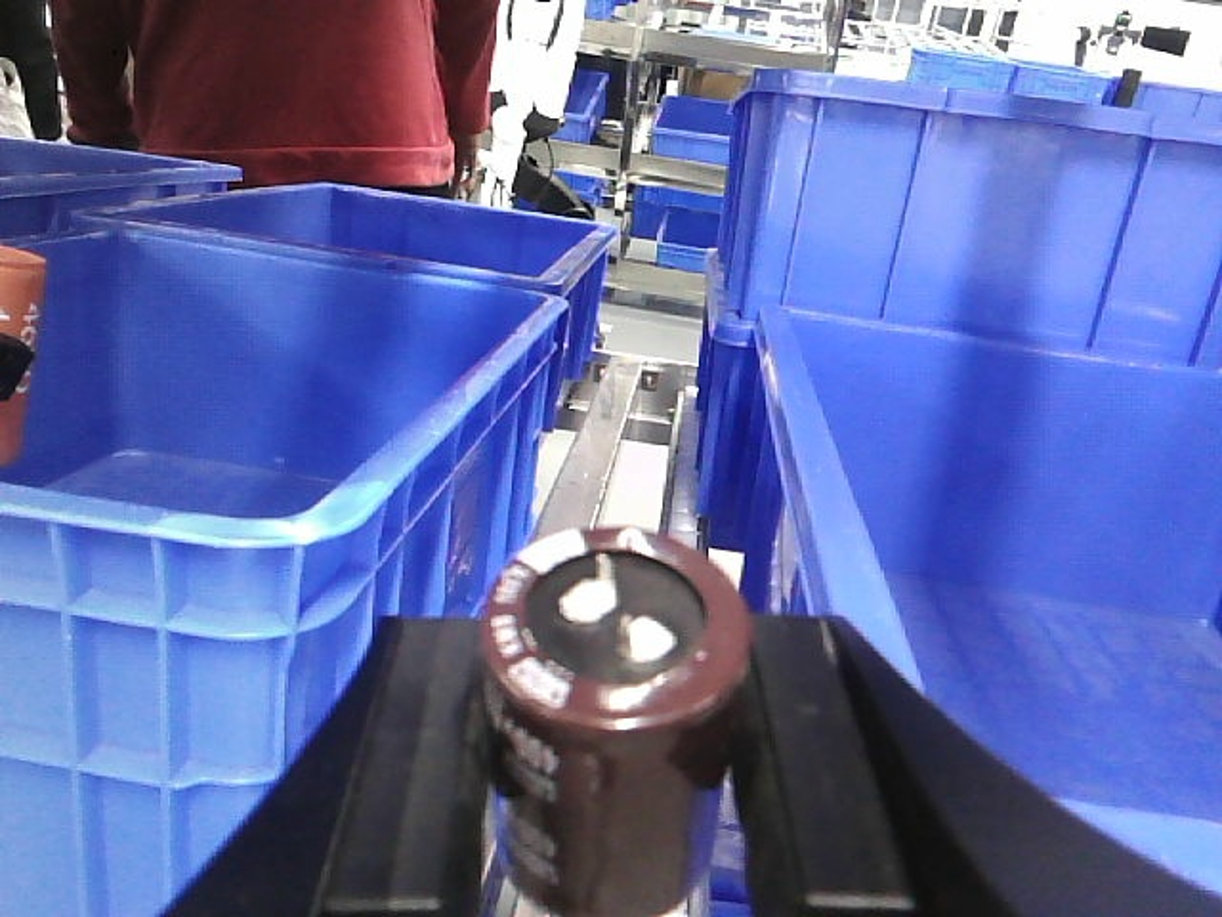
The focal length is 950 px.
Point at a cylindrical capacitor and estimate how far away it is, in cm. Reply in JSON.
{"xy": [617, 635], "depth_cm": 9.7}
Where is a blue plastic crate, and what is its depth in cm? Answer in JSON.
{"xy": [281, 444], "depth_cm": 66.7}
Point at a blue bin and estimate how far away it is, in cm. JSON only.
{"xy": [1003, 507], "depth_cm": 60.4}
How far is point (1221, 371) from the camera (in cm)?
57.1
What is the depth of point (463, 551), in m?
0.450
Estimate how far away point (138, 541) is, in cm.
23.7
